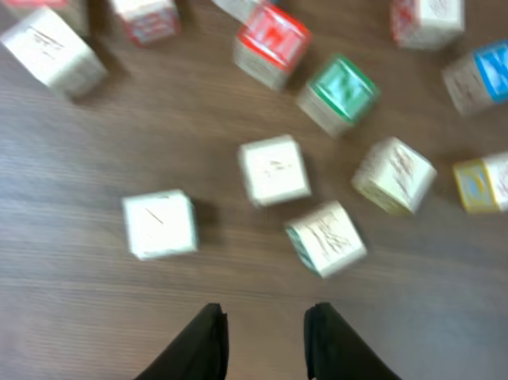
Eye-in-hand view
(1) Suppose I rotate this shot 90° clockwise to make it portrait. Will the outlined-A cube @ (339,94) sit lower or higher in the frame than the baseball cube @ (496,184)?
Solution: higher
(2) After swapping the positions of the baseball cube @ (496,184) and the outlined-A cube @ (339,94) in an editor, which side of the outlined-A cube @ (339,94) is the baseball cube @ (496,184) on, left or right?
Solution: left
